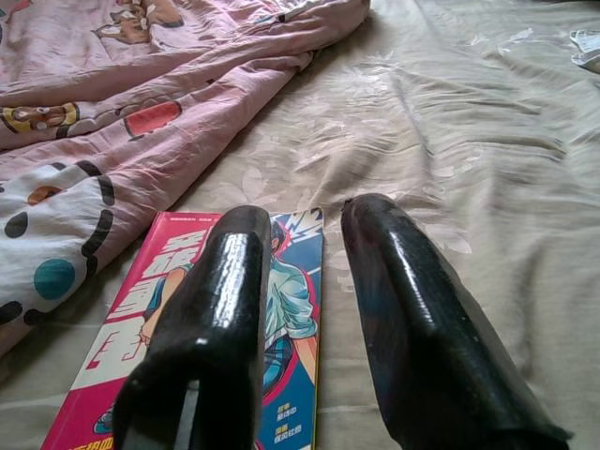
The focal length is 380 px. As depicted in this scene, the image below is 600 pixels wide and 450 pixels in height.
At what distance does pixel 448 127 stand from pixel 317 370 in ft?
1.069

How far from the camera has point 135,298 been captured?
0.263 metres

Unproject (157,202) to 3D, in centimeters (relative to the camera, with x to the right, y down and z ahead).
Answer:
(-12.3, -1.7, 32.7)

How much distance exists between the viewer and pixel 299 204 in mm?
337

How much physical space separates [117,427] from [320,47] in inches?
23.16

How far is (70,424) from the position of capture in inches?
8.00

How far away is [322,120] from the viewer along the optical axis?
0.446 meters

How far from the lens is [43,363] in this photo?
239mm

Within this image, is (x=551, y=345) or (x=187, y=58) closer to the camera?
(x=551, y=345)

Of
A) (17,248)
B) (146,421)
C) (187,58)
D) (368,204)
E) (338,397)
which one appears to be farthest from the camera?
(187,58)

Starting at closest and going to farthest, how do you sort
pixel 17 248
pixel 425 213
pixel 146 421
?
1. pixel 146 421
2. pixel 17 248
3. pixel 425 213

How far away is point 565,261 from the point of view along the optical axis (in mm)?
276

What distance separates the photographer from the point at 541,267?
27.2cm

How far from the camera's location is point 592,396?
0.688 feet

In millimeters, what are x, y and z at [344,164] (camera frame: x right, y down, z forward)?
(47, -57, 372)

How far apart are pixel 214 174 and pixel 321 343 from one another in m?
0.209

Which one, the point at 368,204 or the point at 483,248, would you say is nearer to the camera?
the point at 368,204

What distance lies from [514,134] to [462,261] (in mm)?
210

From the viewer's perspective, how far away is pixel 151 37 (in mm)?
615

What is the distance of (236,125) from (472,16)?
52.9cm

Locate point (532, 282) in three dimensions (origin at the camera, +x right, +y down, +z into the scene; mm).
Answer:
(166, 43, 263)

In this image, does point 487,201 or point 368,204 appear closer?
point 368,204

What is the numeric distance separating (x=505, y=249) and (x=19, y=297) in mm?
340
